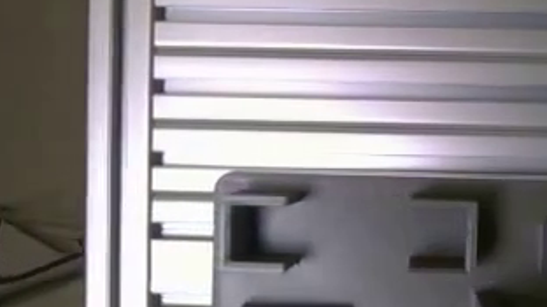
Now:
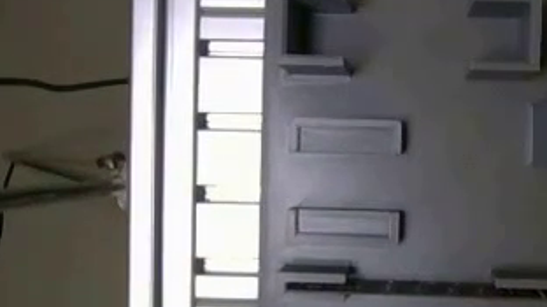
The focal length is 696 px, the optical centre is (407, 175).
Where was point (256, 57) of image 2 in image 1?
[207, 238]
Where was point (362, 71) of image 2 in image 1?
[308, 256]
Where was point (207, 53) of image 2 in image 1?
[160, 234]
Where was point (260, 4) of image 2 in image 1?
[210, 189]
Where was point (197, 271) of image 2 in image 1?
out of view
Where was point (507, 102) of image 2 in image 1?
[450, 289]
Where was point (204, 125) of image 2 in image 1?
[157, 303]
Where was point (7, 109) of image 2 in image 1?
out of view
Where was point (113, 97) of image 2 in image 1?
hidden
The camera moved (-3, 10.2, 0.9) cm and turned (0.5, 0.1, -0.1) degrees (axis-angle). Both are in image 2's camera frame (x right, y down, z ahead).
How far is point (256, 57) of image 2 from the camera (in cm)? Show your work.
Match in image 1: (207, 238)
Lens distortion: small
With the camera's turn undone = (207, 238) rotated by (-0.5, -0.1, 0.1) degrees = (205, 244)
Disparity in y = 244 - 57 = 187 px
Pixels from centre = 244 - 175 = 69 px
Depth = (focal length * move down - pixels from centre * move ahead) / disparity = (696 * 10.2 - 69 * 0.9) / 187 = (7099.2 - 62.1) / 187 = 7037.1 / 187 = 37.6 cm
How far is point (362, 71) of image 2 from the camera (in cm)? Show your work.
Match in image 1: (308, 256)
Lens distortion: small
With the camera's turn undone = (308, 256) rotated by (-0.5, -0.1, 0.1) degrees = (307, 262)
Disparity in y = 262 - 71 = 191 px
Pixels from centre = 262 - 175 = 87 px
Depth = (focal length * move down - pixels from centre * move ahead) / disparity = (696 * 10.2 - 87 * 0.9) / 191 = (7099.2 - 78.3) / 191 = 7020.9 / 191 = 36.8 cm
